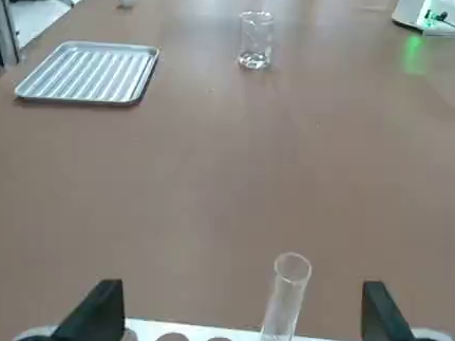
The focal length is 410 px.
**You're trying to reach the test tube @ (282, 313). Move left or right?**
right

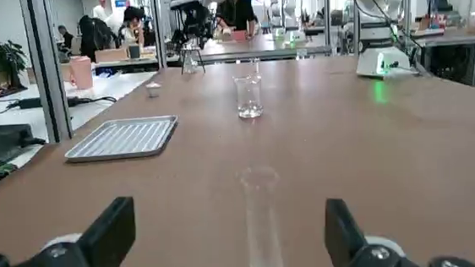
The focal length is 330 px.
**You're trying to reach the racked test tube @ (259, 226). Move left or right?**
right

